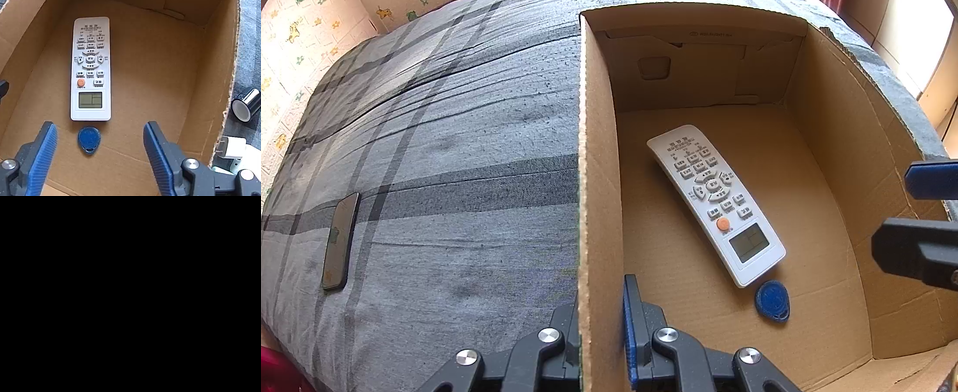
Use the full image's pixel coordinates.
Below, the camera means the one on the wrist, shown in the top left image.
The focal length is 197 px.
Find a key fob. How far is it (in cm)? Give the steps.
Location: (89, 140)
Edges: (77, 140), (100, 140)
Span in pixels = 100 − 77 = 23 px
True span ≈ 2.7 cm
Distance from the camera = focal length × true span / span in pixels = 197 × 2.7 / 23 = 23.1 cm
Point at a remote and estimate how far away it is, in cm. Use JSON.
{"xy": [91, 71], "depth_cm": 23.3}
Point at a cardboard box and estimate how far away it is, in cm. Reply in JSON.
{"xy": [217, 58], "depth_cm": 17.5}
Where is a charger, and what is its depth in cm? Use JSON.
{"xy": [235, 147], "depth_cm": 18.8}
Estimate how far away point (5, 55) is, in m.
0.18
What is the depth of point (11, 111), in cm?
24.3
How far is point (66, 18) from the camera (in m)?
0.28
